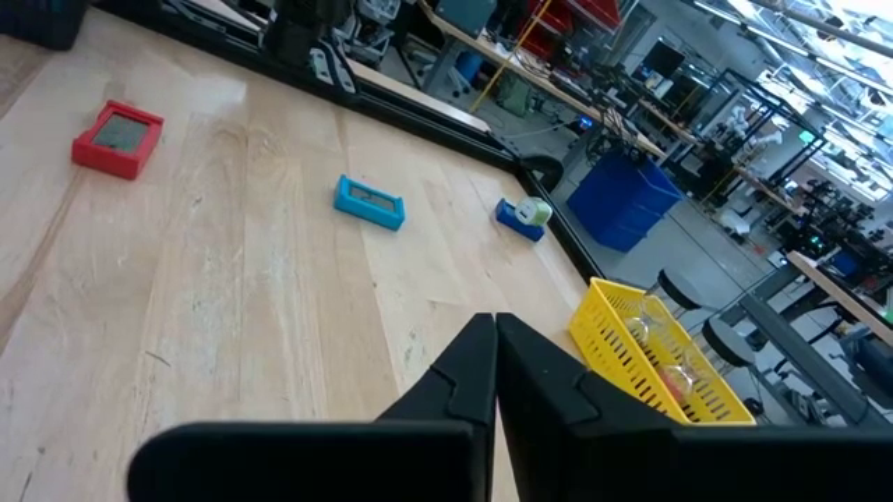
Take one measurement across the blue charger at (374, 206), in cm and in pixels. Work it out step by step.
Real span ≈ 6.3 cm
Endpoints: (336, 190), (403, 218)
Span in the image = √((403 - 336)² + (218 - 190)²) = 73 px
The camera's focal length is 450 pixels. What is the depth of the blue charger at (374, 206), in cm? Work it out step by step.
Depth = focal length × real span / span in the image = 450 × 6.3 / 73 = 38.8 cm
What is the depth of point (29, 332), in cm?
19.7
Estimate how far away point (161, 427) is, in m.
0.20
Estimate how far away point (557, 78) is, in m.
2.44
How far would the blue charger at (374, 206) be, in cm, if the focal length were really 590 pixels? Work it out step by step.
Depth = focal length × real span / span in the image = 590 × 6.3 / 73 = 50.9 cm
